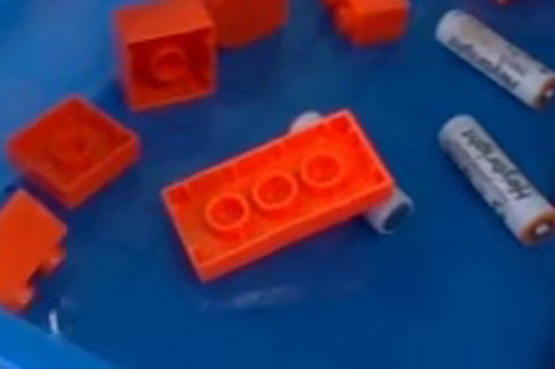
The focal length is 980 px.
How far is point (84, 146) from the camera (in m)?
0.289
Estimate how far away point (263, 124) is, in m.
0.312
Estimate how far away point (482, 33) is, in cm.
32.5
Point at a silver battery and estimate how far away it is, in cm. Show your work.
Location: (480, 158)
Opposite edges: (448, 124), (545, 235)
Size in the image = √((545 - 448)² + (235 - 124)²) = 147 px
Physical size ≈ 4.5 cm
Distance = focal length · physical size / size in the image = 980 · 4.5 / 147 = 30.0 cm
